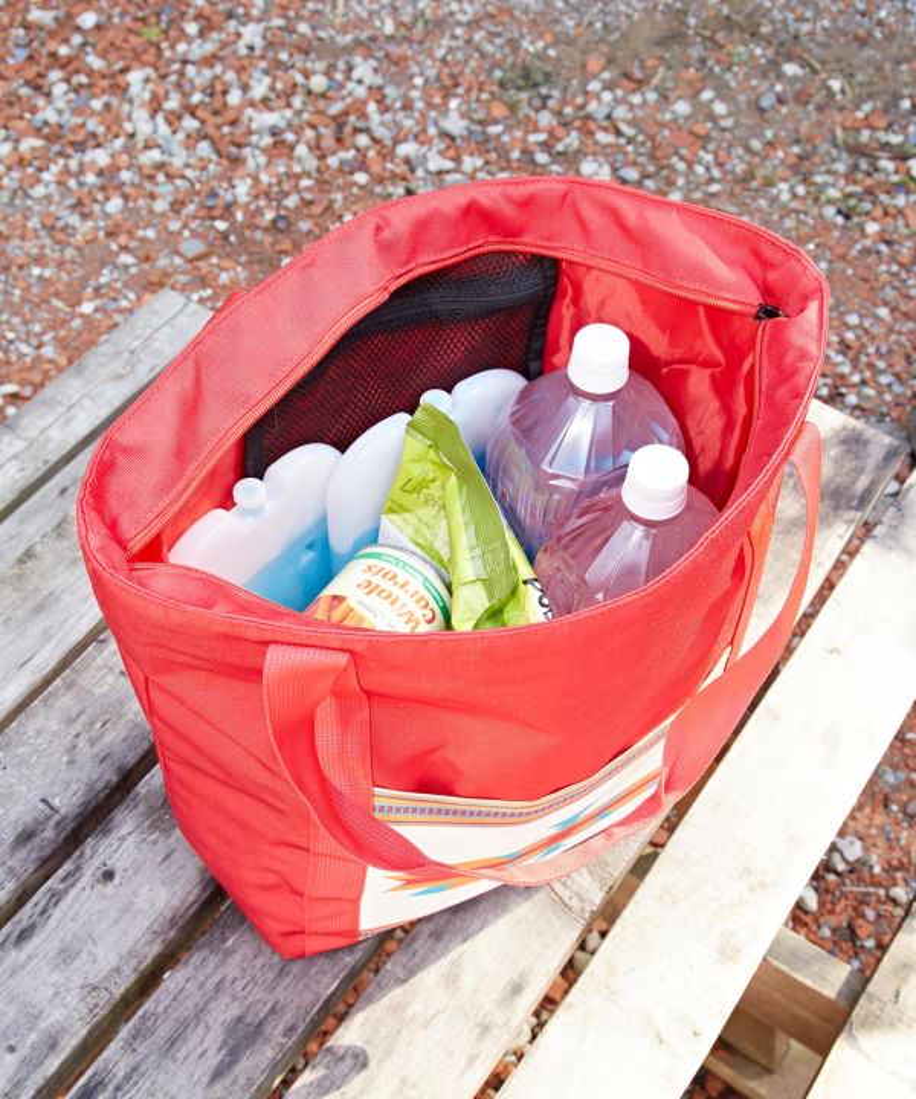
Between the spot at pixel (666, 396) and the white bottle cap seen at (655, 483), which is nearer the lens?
Between the spot at pixel (666, 396) and the white bottle cap seen at (655, 483), the nearer to the camera turns out to be the white bottle cap seen at (655, 483).
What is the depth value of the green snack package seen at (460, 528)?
In this image, the depth of the green snack package seen at (460, 528) is roughly 80.9 cm.
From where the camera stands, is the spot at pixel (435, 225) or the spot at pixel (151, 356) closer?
Between the spot at pixel (435, 225) and the spot at pixel (151, 356), the one that comes first in depth is the spot at pixel (435, 225).
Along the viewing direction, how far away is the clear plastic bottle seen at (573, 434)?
The clear plastic bottle seen at (573, 434) has a depth from the camera of 84.5 cm.
